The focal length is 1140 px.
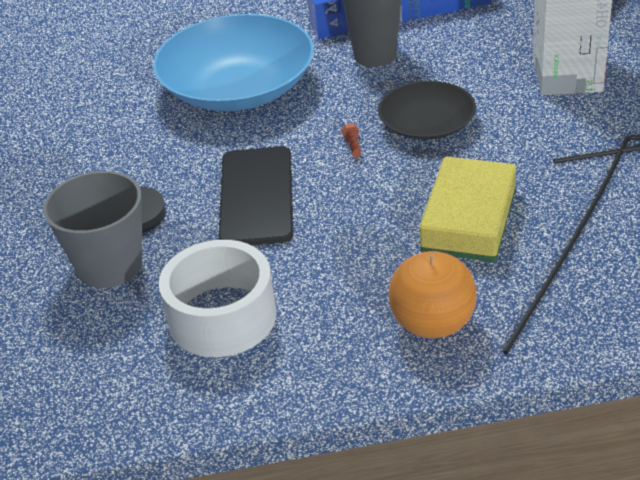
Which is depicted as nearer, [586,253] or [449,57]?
[586,253]

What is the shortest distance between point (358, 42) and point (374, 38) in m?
0.021

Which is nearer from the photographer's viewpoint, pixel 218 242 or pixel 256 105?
pixel 218 242

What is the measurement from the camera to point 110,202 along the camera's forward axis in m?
1.043

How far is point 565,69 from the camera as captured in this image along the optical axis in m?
1.173

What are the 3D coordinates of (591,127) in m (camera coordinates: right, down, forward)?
(0.272, -0.113, 1.146)

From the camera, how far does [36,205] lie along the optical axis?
1.125m

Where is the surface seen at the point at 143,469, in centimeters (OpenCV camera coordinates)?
(-13.5, 17.6, 87.6)

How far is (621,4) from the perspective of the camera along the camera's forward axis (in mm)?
1320

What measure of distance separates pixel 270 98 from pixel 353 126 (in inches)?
3.77

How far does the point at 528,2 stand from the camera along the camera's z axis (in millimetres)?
1341

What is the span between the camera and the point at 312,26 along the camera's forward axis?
4.376 ft

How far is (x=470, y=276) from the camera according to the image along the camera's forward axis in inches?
36.32

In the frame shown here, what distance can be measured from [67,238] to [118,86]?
13.60 inches

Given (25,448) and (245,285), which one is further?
(245,285)

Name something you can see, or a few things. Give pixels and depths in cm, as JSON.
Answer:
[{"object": "cup", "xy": [95, 209], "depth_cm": 104.5}, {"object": "phone", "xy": [256, 196], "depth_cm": 109.3}]

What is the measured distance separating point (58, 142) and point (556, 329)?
567mm

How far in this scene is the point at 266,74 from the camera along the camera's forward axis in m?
1.263
